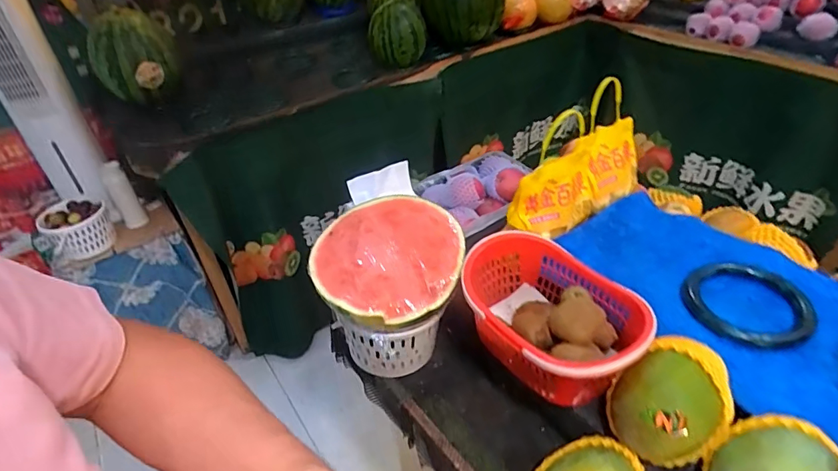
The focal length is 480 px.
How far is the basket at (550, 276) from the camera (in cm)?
68.8
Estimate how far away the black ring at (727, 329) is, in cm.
65.7
